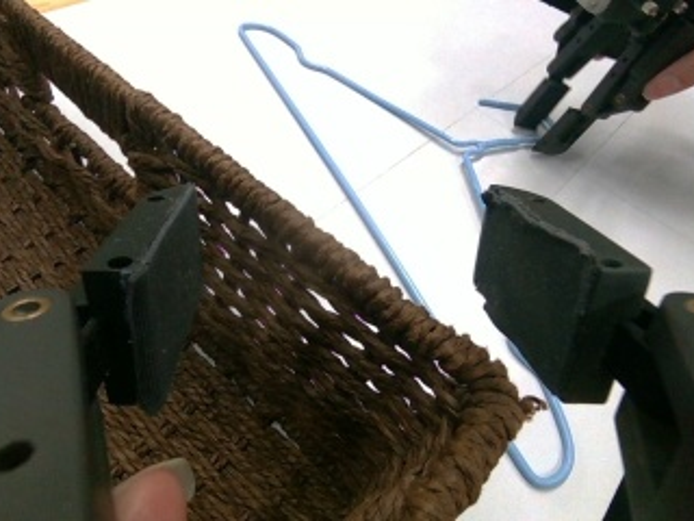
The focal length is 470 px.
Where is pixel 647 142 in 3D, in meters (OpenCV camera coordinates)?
(0.245, -0.097, 0.404)

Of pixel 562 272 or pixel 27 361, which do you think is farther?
pixel 562 272

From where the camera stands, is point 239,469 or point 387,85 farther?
point 387,85

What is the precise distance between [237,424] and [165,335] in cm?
13.1

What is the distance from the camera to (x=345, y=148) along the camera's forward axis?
33.0cm

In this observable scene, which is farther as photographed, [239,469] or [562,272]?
[239,469]

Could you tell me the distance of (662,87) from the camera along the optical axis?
0.30 m

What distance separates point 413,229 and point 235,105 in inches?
6.24

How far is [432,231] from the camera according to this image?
0.30m

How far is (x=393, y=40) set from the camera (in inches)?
17.08

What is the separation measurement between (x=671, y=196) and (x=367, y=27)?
0.29 m

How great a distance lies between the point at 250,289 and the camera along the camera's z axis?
15.8 cm

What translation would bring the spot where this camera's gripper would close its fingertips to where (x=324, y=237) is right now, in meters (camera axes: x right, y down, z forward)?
(-0.002, -0.001, 0.017)

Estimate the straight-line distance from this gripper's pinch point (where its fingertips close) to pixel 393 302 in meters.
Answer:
0.02

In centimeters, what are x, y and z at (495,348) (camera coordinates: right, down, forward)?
(7.8, 4.7, 25.6)

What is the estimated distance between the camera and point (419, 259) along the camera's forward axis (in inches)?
11.14

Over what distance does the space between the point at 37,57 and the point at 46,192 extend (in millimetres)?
93

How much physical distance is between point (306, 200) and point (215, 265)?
134mm

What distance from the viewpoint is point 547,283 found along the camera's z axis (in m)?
0.09

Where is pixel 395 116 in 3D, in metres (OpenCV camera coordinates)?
(0.037, -0.110, 0.364)

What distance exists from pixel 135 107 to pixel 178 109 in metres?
0.18

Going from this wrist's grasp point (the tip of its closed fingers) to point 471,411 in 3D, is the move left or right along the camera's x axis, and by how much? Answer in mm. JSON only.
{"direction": "right", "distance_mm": 30}

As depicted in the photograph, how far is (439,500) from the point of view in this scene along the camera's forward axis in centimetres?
8.9

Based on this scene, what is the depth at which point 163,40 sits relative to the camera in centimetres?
36.9

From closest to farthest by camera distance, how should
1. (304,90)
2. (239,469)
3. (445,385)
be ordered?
(445,385) < (239,469) < (304,90)

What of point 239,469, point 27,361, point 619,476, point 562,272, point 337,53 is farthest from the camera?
point 337,53

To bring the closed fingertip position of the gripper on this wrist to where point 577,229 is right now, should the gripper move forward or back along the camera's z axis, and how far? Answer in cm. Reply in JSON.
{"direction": "back", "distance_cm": 1.7}
